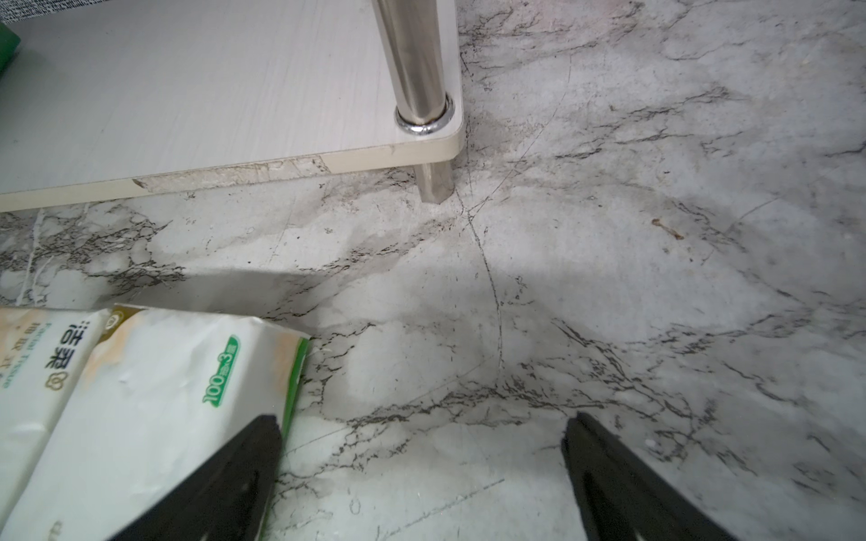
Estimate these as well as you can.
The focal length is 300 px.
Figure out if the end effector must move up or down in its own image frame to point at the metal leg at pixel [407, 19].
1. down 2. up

2

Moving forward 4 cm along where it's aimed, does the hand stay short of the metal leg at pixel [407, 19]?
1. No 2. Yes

2

